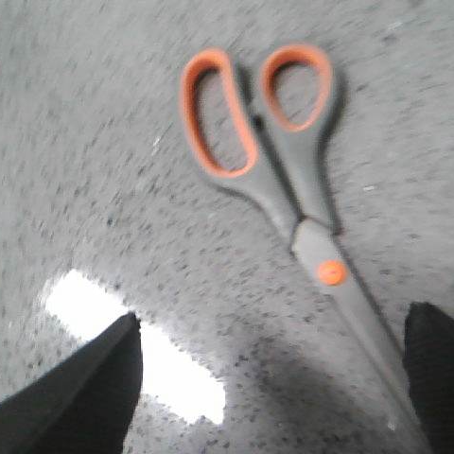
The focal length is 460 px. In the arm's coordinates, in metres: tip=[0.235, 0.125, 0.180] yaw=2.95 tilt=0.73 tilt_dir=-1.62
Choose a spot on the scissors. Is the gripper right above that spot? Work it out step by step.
Scissors: pixel (281, 177)
Going straight down, the gripper lands at: (302, 359)
Offset right in the picture ≈ -0.004 m
Offset up in the picture ≈ 0.073 m
Picture right, in the arm's axes = (cos(yaw), sin(yaw)) = (cos(2.95), sin(2.95)) = (-0.982, 0.190)
Picture up, in the arm's axes = (-sin(yaw), cos(yaw)) = (-0.190, -0.982)
Move = offset right × picture right + offset up × picture up = -0.004 × (-0.982, 0.190) + 0.073 × (-0.190, -0.982) = (-0.010, -0.072) m
Target = tip + move = (0.235, 0.125) + (-0.010, -0.072) = (0.225, 0.053) m
Length of the move = √((-0.010)² + (-0.072)²) = 0.073 m
Lined up (within 0.02 m)? 0.073 ≥ 0.02, so no
